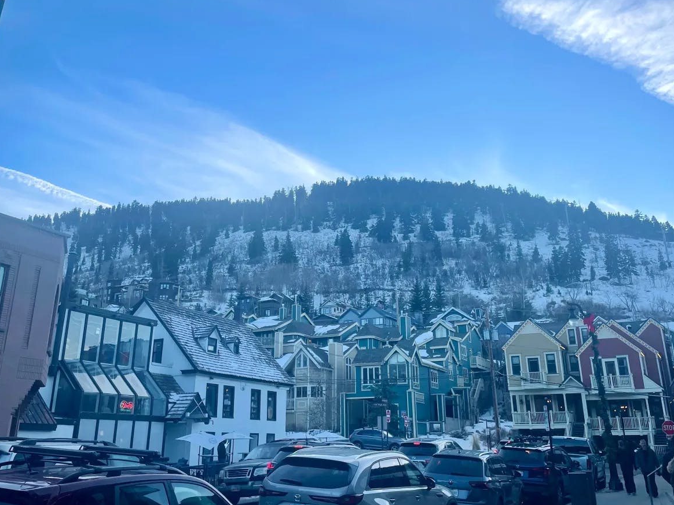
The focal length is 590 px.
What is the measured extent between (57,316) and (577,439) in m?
22.2

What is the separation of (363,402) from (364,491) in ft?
166

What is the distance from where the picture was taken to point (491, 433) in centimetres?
5296

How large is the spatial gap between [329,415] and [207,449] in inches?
970

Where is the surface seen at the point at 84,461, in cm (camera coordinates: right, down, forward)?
(-263, 218, 615)

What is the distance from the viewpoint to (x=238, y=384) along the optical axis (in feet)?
117

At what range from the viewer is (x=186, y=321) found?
36486 millimetres

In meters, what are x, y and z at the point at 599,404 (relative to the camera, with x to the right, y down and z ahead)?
(22.65, 13.17, 51.22)

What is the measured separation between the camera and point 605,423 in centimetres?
3022

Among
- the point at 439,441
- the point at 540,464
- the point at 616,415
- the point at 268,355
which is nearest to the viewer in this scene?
the point at 540,464

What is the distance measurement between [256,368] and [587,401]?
30.5 metres

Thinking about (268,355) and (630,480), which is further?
(268,355)

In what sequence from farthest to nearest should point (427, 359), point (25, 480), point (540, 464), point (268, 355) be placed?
point (427, 359)
point (268, 355)
point (540, 464)
point (25, 480)

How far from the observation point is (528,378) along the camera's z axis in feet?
172

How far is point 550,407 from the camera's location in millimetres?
50015

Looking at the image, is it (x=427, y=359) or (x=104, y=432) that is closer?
(x=104, y=432)

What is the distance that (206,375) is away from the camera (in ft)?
109

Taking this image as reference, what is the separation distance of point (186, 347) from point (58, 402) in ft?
28.3

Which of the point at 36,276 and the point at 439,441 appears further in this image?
the point at 439,441

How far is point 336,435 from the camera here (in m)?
40.0

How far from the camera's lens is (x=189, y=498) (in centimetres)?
588

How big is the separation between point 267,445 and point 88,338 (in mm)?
12461

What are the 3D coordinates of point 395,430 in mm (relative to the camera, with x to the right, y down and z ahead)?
(5115, 15482, 51521)
